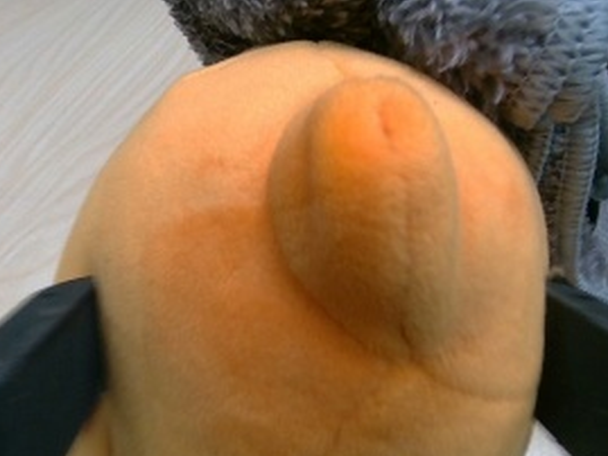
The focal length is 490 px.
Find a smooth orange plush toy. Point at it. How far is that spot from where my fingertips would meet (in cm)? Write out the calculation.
Where the fingertips would meet: pixel (303, 301), depth ≈ 11.4 cm
Smooth orange plush toy: pixel (306, 240), depth ≈ 6.7 cm
Ahead = object depth − fingertip depth = 6.7 − 11.4 = -4.7 cm
Right of the fingertips ≈ -0.4 cm
Down from the fingertips ≈ -1.1 cm
Total distance = √(ahead² + right² + down²) = √((-4.7)² + (-0.4)² + (-1.1)²) = 4.8 cm
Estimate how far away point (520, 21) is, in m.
0.082
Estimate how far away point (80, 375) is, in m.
0.077
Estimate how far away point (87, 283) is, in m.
0.082
